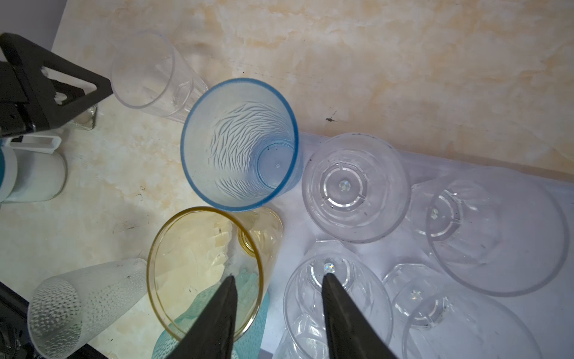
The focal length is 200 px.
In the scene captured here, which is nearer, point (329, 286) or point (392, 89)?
point (329, 286)

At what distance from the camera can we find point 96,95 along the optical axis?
8.42 inches

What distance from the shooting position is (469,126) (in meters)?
0.228

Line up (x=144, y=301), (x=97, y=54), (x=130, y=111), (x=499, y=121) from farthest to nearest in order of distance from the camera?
1. (x=97, y=54)
2. (x=130, y=111)
3. (x=144, y=301)
4. (x=499, y=121)

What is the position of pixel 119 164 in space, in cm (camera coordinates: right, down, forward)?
(-25.8, -0.8, 32.6)

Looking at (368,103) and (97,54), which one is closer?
(368,103)

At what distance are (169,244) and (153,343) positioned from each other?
249 millimetres

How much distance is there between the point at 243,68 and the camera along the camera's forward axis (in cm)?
29.4

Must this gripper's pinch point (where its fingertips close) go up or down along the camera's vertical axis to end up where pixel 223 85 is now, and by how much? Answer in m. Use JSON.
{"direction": "up", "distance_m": 0.104}

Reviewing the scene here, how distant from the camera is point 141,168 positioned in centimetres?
31.7

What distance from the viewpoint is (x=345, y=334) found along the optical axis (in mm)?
66

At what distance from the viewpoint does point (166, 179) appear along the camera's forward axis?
12.06 inches

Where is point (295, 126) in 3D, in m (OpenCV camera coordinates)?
(0.010, -0.026, 0.124)

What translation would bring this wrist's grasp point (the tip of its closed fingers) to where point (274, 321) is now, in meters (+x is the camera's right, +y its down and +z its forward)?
(-0.005, 0.128, 0.160)

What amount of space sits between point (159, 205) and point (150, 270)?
0.625 feet

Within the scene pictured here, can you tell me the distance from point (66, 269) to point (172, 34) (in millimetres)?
401

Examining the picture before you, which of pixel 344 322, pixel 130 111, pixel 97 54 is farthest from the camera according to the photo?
pixel 97 54

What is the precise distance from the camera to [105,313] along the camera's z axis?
0.731 feet

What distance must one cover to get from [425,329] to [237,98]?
29.4 centimetres

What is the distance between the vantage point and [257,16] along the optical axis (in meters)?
0.296

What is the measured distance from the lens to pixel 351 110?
25.7 centimetres

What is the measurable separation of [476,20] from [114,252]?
57.2cm

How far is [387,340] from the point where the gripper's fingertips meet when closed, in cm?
19.1

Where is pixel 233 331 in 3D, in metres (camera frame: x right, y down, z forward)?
(-0.019, 0.064, 0.086)

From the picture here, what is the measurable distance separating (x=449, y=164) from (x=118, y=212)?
455 millimetres

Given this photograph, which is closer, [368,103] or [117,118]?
[368,103]

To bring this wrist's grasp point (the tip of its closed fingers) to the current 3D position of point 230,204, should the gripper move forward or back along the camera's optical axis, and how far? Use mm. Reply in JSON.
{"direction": "forward", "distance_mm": 42}
